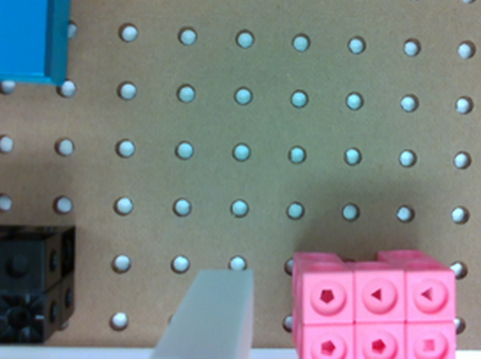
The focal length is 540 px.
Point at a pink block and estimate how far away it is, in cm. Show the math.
Position in the image: (432, 340)
Endpoints: (407, 340), (455, 340)
Size in the image = 455 - 407 = 48 px
Actual size ≈ 1.8 cm
Distance from the camera = focal length · actual size / size in the image = 540 · 1.8 / 48 = 20.2 cm
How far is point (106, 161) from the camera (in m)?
0.236
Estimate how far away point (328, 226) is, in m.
0.244
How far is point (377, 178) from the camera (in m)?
0.246
